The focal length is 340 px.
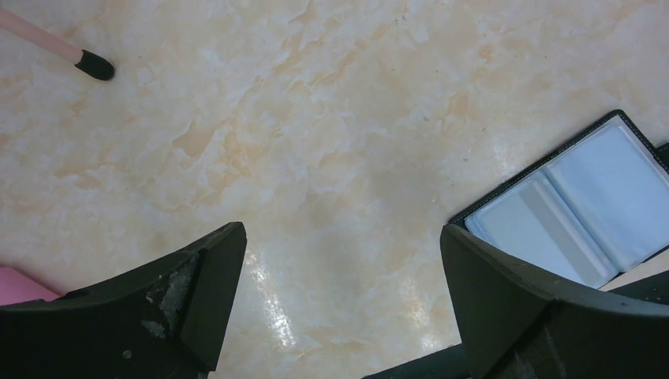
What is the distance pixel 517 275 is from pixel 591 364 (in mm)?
30

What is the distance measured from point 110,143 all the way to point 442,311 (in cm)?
33.0

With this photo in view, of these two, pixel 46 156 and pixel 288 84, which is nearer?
pixel 288 84

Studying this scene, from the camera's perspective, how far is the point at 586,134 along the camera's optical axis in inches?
10.18

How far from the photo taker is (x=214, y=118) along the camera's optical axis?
0.303 m

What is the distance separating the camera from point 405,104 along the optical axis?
0.282m

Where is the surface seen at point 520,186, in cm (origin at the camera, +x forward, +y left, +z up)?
(26.0, -13.8, 0.2)

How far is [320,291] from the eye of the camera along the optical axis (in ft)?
0.934

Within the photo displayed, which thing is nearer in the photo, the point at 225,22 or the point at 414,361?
the point at 414,361

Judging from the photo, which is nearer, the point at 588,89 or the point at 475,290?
the point at 475,290

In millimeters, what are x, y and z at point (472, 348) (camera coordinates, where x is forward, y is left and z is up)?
(113, -44, -53)

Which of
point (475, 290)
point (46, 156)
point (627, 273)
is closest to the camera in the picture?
point (475, 290)

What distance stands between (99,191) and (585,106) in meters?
0.424

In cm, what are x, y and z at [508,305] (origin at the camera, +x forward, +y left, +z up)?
(8.8, -4.4, -3.0)

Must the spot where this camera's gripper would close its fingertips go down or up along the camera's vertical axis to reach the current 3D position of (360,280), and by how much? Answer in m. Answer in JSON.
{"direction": "down", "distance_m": 0.056}

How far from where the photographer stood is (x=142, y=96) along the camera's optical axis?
0.313 m

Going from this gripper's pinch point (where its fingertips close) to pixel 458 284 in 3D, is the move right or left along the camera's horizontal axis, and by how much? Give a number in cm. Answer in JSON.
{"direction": "right", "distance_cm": 4.4}

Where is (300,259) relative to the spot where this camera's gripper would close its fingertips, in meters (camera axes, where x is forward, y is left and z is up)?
(0.139, 0.034, -0.039)

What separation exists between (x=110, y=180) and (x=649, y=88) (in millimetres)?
458

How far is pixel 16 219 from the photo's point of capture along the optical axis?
1.064 ft

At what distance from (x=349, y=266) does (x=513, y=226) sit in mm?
131

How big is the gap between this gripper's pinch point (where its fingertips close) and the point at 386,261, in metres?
0.141

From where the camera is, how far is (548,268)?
25.4 cm

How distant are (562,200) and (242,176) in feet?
0.845

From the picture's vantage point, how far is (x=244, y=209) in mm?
296

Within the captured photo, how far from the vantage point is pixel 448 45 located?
0.279 m

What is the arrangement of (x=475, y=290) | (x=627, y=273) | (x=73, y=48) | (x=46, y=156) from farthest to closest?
(x=46, y=156)
(x=73, y=48)
(x=627, y=273)
(x=475, y=290)
